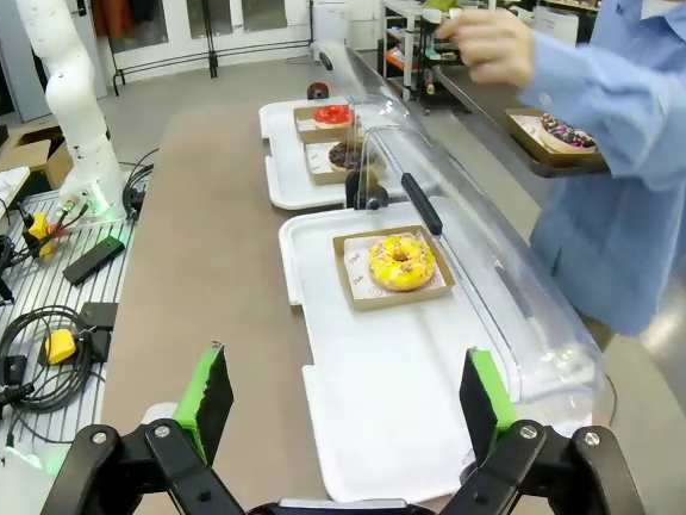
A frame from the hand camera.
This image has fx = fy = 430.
Input: Q: distance between the cardboard box seen at <424, 293> and the yellow donut seen at <403, 264>?
1: 1.4 cm
2: 3.3 cm
3: 2.2 cm
4: 5.0 cm
Output: 4
Input: Would the yellow donut make it through a 5.1 cm-wide passage?
1: Yes
2: No
Output: 2
